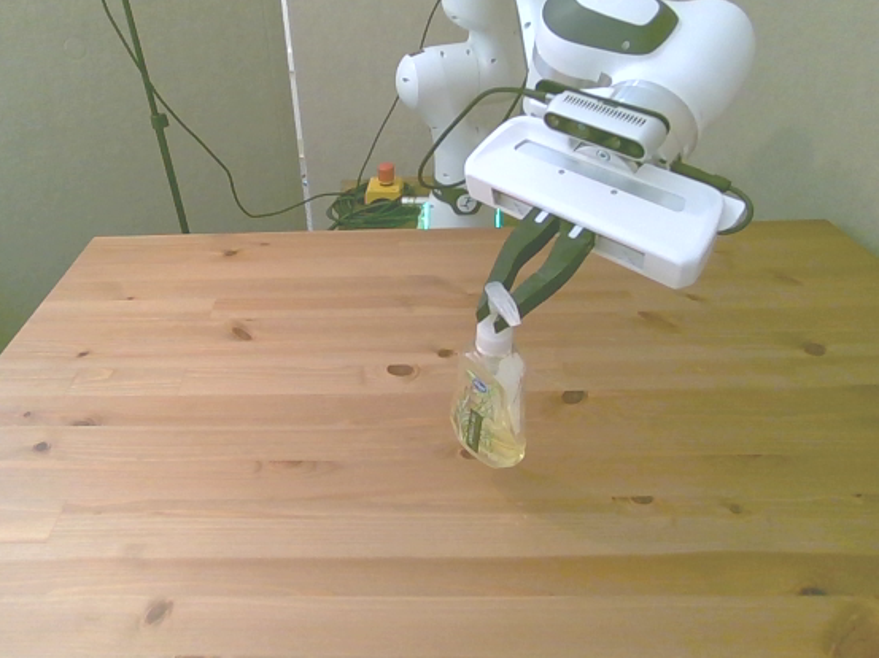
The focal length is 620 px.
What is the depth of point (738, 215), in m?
0.442
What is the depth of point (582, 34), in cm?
50.9
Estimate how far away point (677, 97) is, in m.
0.475
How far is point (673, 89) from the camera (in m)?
0.476
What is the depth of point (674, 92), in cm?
47.5
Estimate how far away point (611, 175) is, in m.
0.478
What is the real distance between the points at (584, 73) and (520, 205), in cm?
12.9
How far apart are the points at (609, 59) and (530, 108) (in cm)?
7.2
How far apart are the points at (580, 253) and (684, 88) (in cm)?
15.6
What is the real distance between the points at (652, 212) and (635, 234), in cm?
2.3
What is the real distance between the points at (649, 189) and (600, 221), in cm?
4.6
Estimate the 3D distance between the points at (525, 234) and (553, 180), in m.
0.051
